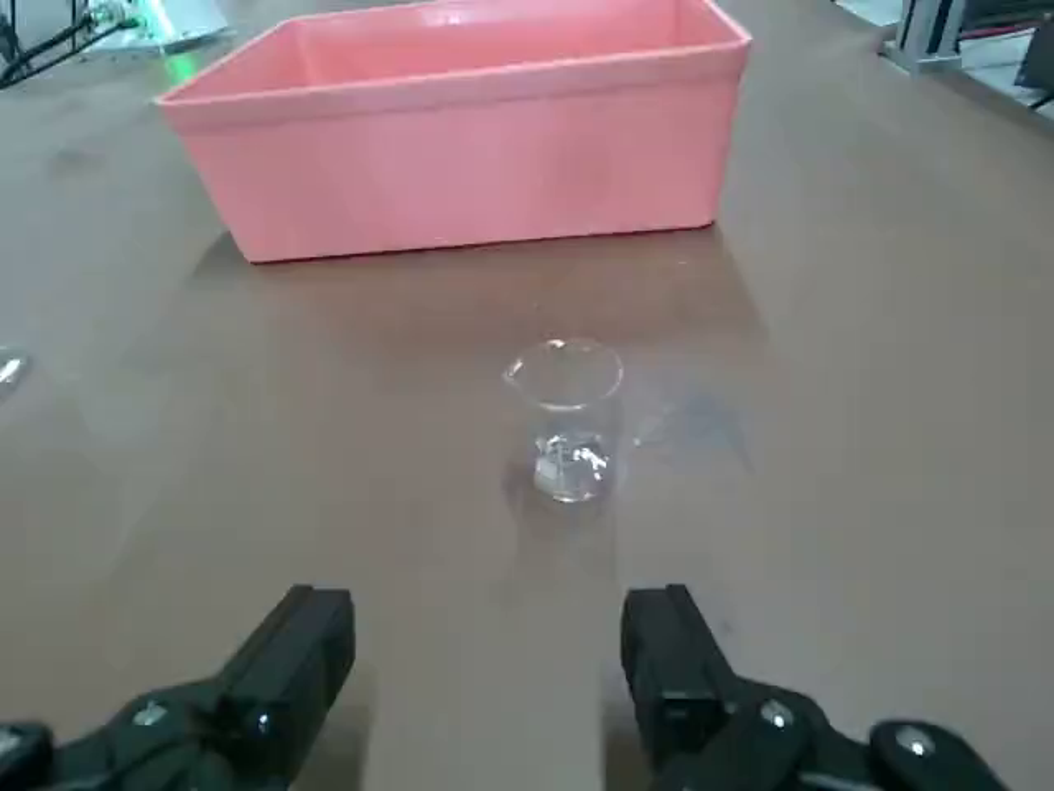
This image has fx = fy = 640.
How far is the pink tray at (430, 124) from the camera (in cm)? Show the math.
Real span ≈ 30.1 cm
Edges: (185, 144), (736, 99)
Apparent span = √((736 - 185)² + (144 - 99)²) = 553 px
Depth = focal length × real span / apparent span = 640 × 30.1 / 553 = 34.8 cm
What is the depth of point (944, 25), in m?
0.578
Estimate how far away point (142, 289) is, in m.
0.400
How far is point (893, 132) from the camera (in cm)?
47.9
